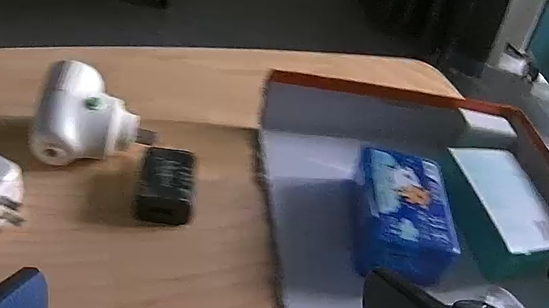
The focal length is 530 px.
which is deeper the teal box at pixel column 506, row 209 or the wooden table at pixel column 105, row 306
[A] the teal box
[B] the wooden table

A

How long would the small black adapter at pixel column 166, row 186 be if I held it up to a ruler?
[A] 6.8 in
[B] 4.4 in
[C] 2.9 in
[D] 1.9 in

D

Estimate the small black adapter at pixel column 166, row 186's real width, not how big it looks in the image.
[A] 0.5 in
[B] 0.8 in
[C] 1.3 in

C

